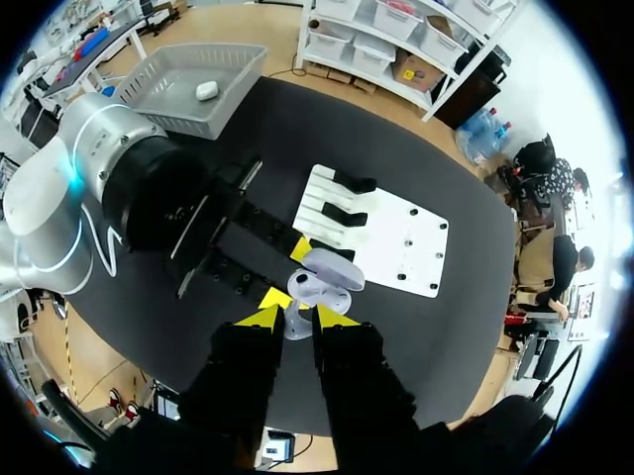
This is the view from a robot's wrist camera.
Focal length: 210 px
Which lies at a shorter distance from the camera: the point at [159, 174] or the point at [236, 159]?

That's the point at [159, 174].

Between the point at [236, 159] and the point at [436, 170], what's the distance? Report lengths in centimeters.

It's about 41.5 cm.

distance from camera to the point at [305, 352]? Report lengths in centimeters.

That's 29.1 cm.

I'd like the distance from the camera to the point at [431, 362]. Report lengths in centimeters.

About 30.9 cm from the camera.

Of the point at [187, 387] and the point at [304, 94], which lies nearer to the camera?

The point at [187, 387] is nearer the lens.

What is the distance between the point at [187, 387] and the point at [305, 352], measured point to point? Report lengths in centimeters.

22.9 cm

